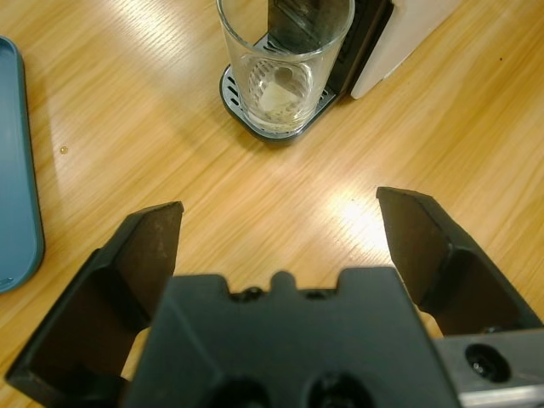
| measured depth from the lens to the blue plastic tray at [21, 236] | 8 inches. |
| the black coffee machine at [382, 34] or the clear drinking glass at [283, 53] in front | The black coffee machine. |
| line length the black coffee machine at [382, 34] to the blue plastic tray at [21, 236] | 12 inches. |
